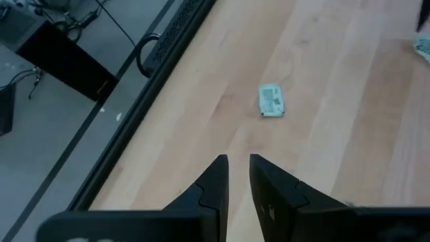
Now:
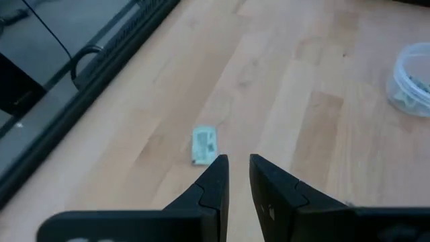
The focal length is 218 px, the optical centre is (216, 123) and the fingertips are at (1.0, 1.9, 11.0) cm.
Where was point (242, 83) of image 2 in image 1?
[303, 40]
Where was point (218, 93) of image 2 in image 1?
[279, 53]
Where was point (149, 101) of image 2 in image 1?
[216, 67]
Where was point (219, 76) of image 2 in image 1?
[279, 37]
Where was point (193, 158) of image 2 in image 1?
[261, 111]
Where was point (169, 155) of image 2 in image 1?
[239, 110]
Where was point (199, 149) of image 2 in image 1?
[266, 103]
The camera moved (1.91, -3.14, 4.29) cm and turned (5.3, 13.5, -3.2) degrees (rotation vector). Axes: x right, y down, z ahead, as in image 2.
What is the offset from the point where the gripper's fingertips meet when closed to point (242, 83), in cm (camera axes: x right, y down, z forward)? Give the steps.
Same point in image 1: (303, 40)
Lens distortion: small, but the parallax is too slight for a reliable depth
Depth by eye ≈ 34.5 cm
Right of the camera = (x − centre x) × depth / focal length = (242 − 216) × 34.5 / 218 = 4.1 cm
Down from the camera = (y − centre y) × depth / focal length = (83 − 123) × 34.5 / 218 = -6.3 cm
Offset = (right, down, depth) − fingertips = (4.1, -6.3, 34.5) − (1.0, 1.9, 11.0) = (3.1, -8.2, 23.5) cm
Between the fingers? no
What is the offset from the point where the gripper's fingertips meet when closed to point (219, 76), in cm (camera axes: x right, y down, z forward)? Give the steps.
Same point in image 1: (279, 37)
Lens distortion: small
With the camera's turn undone = (279, 37) rotated by (-5.3, -13.5, 3.2) degrees = (229, 64)
Disparity in y = 64 − 76 = -12 px
Pixels from centre = 64 − 123 = -59 px
Depth = (focal length × move down − pixels from centre × move ahead) / disparity = (218 × (-3.14) − (-59) × 4.29) / (-12) = (-684.52 − (-253.11)) / (-12) = -431.41 / (-12) = 36.0 cm
Right of the camera = (x − centre x) × depth / focal length = (219 − 216) × 36.0 / 218 = 0.5 cm
Down from the camera = (y − centre y) × depth / focal length = (76 − 123) × 36.0 / 218 = -7.8 cm
Offset = (right, down, depth) − fingertips = (0.5, -7.8, 36.0) − (1.0, 1.9, 11.0) = (-0.5, -9.7, 25.0) cm
Between the fingers? no
